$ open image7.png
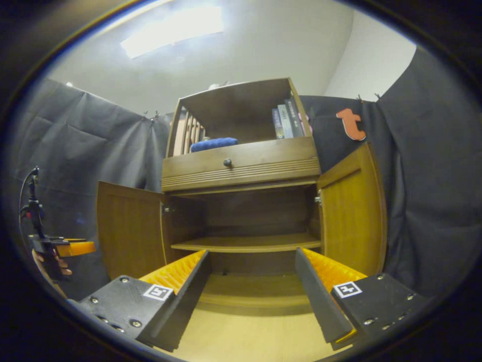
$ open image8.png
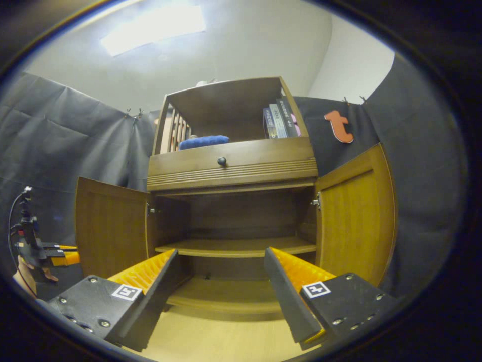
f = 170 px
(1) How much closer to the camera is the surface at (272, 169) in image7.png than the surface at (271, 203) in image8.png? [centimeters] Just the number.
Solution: 40.4
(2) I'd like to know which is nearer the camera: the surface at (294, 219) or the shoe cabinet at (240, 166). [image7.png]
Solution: shoe cabinet at (240, 166)
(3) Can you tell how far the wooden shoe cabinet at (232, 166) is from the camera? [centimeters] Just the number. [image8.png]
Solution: 46.9
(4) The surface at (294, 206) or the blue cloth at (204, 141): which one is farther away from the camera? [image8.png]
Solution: surface at (294, 206)
